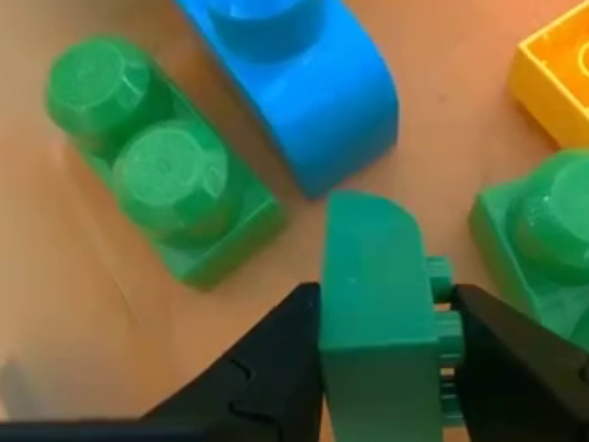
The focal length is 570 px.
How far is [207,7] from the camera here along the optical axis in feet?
0.401

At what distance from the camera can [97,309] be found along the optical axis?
0.534 feet

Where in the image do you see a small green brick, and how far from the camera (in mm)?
[383, 313], 91 mm

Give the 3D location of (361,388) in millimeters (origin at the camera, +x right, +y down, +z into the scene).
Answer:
(11, 26, 89)

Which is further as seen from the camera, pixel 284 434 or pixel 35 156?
pixel 35 156

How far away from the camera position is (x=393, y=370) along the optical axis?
0.088m

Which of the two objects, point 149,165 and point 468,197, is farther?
point 468,197

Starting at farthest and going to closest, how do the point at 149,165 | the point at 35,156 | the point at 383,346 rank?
the point at 35,156
the point at 149,165
the point at 383,346

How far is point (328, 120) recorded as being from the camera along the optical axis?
12.9 centimetres

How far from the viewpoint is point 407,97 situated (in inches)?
6.55

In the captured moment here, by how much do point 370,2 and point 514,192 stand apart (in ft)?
0.272

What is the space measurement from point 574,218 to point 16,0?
19.2 cm

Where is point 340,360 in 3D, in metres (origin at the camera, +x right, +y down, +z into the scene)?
(0.007, 0.021, 0.086)

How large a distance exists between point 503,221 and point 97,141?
0.099 meters

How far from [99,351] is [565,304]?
0.395 ft

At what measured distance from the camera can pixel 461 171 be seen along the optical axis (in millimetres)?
158

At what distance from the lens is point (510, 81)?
0.506ft

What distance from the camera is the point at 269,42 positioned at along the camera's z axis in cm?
12.2
